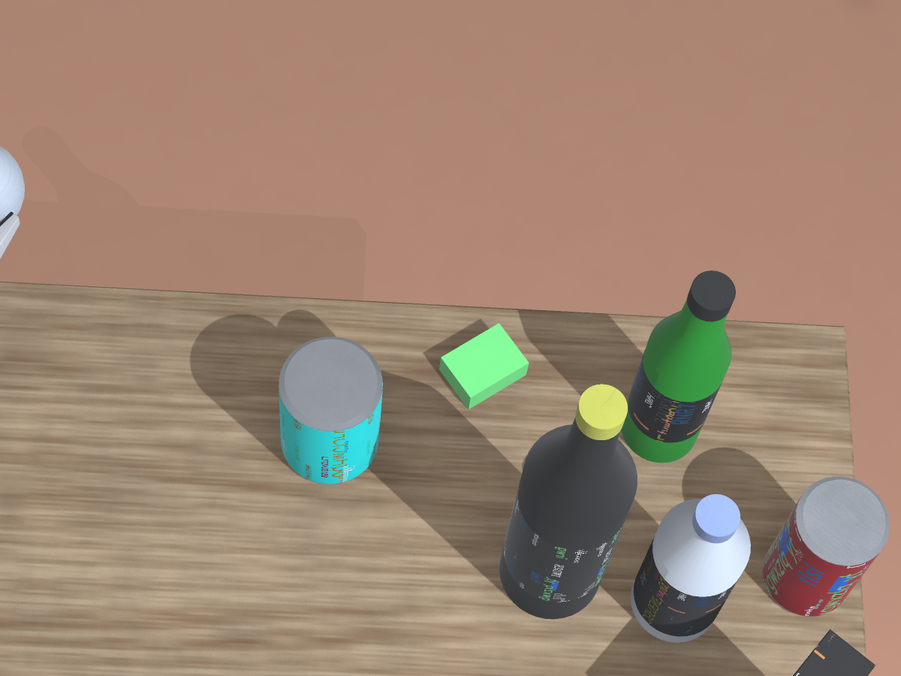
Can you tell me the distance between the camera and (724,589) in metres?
1.374

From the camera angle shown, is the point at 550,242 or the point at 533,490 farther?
the point at 550,242

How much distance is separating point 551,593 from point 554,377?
20.4cm

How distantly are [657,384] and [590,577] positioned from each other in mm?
145

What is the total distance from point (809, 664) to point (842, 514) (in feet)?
0.441

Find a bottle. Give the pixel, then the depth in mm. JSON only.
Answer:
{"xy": [691, 568], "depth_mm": 1351}

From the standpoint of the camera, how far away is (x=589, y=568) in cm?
137.8

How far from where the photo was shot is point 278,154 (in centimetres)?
272.2

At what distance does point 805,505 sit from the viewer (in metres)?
1.391

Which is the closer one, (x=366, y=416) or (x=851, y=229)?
(x=366, y=416)

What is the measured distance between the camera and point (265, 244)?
2.661 metres

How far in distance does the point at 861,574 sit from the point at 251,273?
1.367 metres

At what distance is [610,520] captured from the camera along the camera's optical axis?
130.5 cm

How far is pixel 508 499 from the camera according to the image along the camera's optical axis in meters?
1.510

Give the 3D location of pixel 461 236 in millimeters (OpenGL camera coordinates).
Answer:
(15, 136, -2685)

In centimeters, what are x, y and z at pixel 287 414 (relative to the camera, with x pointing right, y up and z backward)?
(-11.6, -5.5, -142.4)

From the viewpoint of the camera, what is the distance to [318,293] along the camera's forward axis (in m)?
2.634

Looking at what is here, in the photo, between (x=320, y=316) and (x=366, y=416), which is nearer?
(x=366, y=416)
